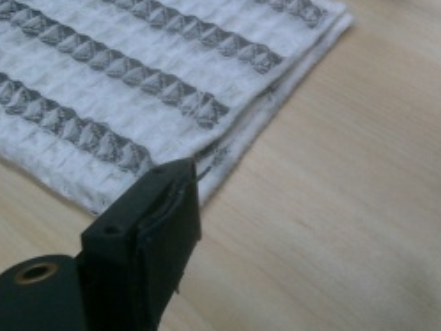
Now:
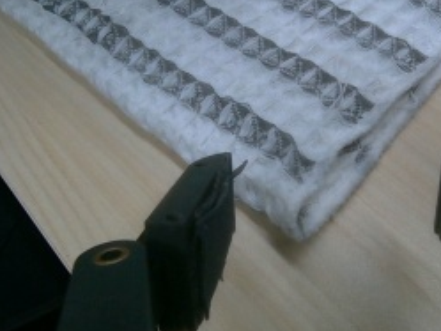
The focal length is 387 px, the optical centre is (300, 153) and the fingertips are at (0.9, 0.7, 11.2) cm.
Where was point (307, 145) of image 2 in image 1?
[161, 155]
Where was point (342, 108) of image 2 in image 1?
[199, 116]
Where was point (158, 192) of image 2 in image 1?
[24, 219]
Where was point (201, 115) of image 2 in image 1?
[62, 139]
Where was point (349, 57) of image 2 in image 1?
[210, 67]
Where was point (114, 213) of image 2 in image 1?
out of view
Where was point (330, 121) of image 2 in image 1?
[186, 129]
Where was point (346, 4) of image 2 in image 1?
[211, 17]
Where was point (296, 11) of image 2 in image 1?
[164, 29]
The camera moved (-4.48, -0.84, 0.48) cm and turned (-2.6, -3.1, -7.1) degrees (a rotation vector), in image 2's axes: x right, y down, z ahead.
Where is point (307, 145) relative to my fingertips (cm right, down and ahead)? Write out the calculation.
Match in image 1: (161, 155)
Lens distortion: small
Without the rotation = (161, 155) rotated by (2.6, 3.1, 7.1) degrees = (186, 122)
Parallax in x = 186 - 307 = -121 px
Pixels from centre = 186 - 300 = -114 px
Depth = (focal length · move right - pixels from centre · move ahead) / parallax = (387 · (-4.48) - (-114) · 0.48) / (-121) = (-1733.76 - (-54.72)) / (-121) = -1679.04 / (-121) = 13.9 cm
Right of the camera = (x - centre x) · depth / focal length = (307 - 300) · 13.9 / 387 = 0.3 cm
Down from the camera = (y - centre y) · depth / focal length = (145 - 153) · 13.9 / 387 = -0.3 cm
Offset = (right, down, depth) - fingertips = (0.3, -0.3, 13.9) - (0.9, 0.7, 11.2) = (-0.6, -1.0, 2.7) cm
Between the fingers? no
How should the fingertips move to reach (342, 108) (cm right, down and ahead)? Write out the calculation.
Match in image 1: (199, 116)
Lens distortion: small
Without the rotation = (199, 116) rotated by (2.6, 3.1, 7.1) degrees = (227, 88)
Parallax in x = 227 - 342 = -115 px
Pixels from centre = 227 - 300 = -73 px
Depth = (focal length · move right - pixels from centre · move ahead) / parallax = (387 · (-4.48) - (-73) · 0.48) / (-115) = (-1733.76 - (-35.04)) / (-115) = -1698.72 / (-115) = 14.8 cm
Right of the camera = (x - centre x) · depth / focal length = (342 - 300) · 14.8 / 387 = 1.6 cm
Down from the camera = (y - centre y) · depth / focal length = (108 - 153) · 14.8 / 387 = -1.7 cm
Offset = (right, down, depth) - fingertips = (1.6, -1.7, 14.8) - (0.9, 0.7, 11.2) = (0.7, -2.4, 3.6) cm
Between the fingers? no
